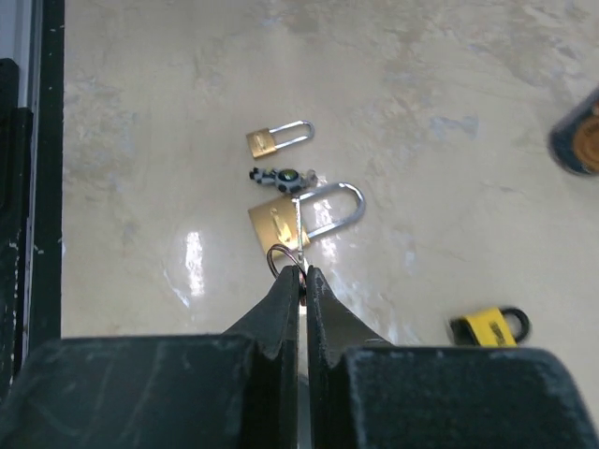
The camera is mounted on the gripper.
I'm trying to tell which is farther from the camera, the thin silver key at (299, 235) or point (158, 118).
[A] point (158, 118) [B] the thin silver key at (299, 235)
Answer: A
Quick sanity check: point (65, 181) more than 60 cm out from the camera?
[A] Yes [B] No
Answer: B
What's the z-distance of point (377, 304) from the camera?
[A] 19.0 cm [B] 10.3 cm [C] 35.2 cm
Answer: C
Guess how far point (411, 135) is from the lens.
[A] 69.0 cm [B] 116.8 cm [C] 40.8 cm
Answer: C
Tell me how far it is between the thin silver key at (299, 235) and point (411, 135).
[A] 17.3 cm [B] 9.2 cm
Answer: A
Depth estimate for point (448, 317), please.
[A] 19.3 cm [B] 34.7 cm [C] 10.7 cm [D] 62.5 cm
Answer: B
